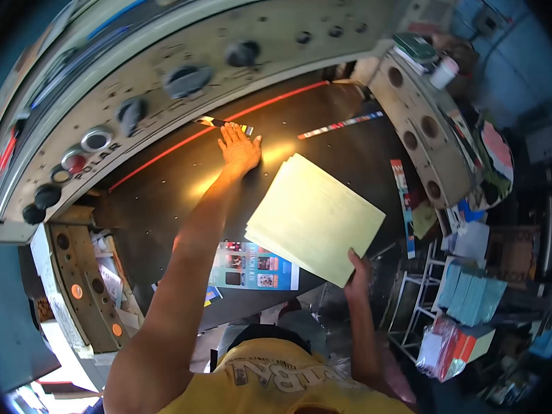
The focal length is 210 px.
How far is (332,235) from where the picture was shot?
491 mm

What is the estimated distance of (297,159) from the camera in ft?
1.703

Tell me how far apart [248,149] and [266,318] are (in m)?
1.325

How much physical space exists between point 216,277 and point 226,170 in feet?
0.973

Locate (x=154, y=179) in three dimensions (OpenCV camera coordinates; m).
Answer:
(-0.379, -0.085, 0.580)

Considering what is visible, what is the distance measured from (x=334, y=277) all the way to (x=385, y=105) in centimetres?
46.6

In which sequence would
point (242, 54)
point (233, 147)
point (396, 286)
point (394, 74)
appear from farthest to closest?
point (396, 286)
point (233, 147)
point (394, 74)
point (242, 54)

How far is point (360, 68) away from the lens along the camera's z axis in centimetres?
43.8

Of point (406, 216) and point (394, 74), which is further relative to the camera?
point (406, 216)

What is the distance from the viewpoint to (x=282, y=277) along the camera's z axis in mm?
551

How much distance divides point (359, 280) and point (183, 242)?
0.392 metres

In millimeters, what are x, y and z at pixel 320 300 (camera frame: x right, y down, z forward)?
(321, 658, 1372)

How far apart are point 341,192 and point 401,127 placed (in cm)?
23.8

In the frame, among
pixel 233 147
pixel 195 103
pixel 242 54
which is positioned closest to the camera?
pixel 242 54

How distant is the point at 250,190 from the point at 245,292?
0.300 meters

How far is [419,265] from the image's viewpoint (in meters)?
1.351

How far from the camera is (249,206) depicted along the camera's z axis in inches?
25.04

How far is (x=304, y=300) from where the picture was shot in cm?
138.8

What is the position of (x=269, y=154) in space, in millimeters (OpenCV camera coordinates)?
(-18, -150, 597)

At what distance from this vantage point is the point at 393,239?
1329mm

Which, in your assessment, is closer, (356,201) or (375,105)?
(356,201)

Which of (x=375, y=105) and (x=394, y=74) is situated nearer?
(x=394, y=74)

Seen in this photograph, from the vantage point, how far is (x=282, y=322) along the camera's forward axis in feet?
2.525
